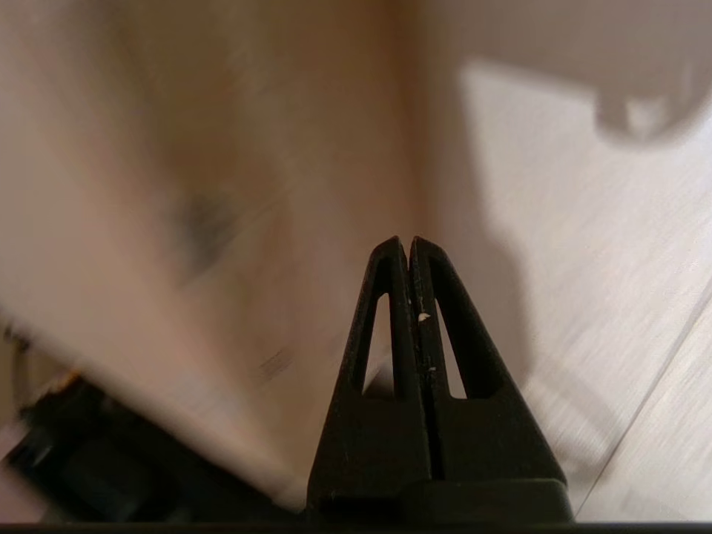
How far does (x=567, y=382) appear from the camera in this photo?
35.2 cm

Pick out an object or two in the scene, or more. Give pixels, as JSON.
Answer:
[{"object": "blurred shoebox", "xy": [113, 185]}]

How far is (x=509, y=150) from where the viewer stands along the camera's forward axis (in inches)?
9.19

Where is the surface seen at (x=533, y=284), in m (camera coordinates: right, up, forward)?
(0.110, -0.011, 0.293)

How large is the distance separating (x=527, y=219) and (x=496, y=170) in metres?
0.036

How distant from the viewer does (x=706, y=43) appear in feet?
0.535

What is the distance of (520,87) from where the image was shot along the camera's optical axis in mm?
209

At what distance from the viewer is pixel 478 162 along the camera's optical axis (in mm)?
248

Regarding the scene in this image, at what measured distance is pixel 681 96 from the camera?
0.583 ft

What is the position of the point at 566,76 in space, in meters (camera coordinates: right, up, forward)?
(0.087, 0.079, 0.196)

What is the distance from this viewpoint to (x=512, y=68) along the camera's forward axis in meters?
0.205

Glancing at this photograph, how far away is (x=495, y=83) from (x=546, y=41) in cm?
2.9

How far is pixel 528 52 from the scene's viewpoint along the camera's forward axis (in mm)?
197

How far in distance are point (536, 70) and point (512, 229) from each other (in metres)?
0.094
